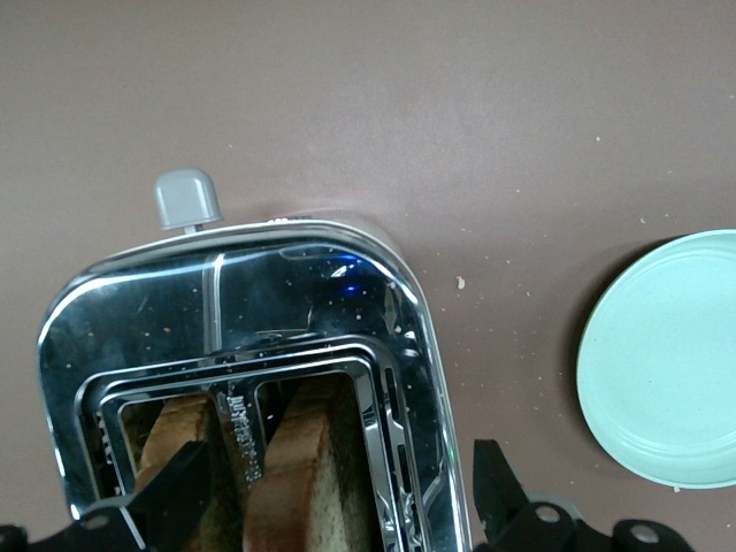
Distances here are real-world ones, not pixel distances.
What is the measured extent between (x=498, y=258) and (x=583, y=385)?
0.377ft

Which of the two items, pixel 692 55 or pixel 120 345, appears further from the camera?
pixel 692 55

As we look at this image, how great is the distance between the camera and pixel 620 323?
1.099 ft

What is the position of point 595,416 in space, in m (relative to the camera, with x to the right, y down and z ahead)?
(0.171, 0.104, 0.339)

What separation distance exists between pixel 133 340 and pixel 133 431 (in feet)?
0.122

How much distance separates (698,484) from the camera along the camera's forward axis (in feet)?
1.121

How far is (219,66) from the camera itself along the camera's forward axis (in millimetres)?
315

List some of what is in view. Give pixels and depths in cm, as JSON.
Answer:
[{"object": "mint plate", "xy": [667, 357], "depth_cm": 34.2}, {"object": "toaster", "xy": [247, 299], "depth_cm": 15.5}]

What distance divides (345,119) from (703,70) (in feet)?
0.845

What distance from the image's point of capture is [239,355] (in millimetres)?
158

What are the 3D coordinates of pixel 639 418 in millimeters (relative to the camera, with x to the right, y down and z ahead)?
(212, 108, 348)

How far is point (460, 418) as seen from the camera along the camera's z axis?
0.357 metres

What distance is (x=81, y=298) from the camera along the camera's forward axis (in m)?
0.155

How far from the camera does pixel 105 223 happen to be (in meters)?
0.333

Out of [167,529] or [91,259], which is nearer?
[167,529]

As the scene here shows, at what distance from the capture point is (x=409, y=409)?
6.38 inches

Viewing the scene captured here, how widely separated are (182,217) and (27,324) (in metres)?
0.241

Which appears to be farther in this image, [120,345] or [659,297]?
[659,297]
